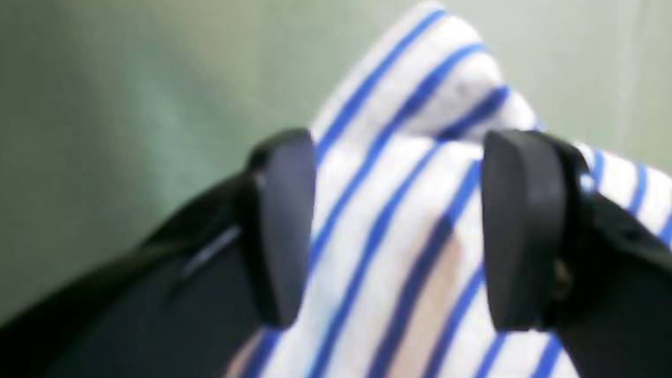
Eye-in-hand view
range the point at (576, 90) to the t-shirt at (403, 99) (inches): 3.1
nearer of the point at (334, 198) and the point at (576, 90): point at (334, 198)
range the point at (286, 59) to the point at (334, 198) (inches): 2.2
